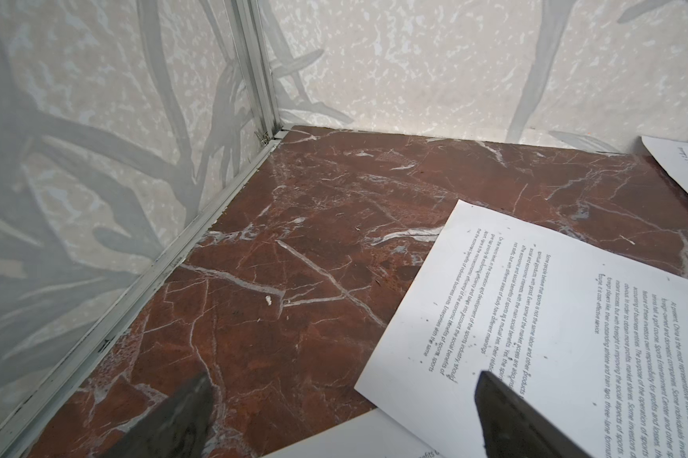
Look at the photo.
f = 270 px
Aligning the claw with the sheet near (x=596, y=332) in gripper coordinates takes 17.8cm to the right and 5.2cm down.
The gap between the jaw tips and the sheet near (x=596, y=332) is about 19.9cm.
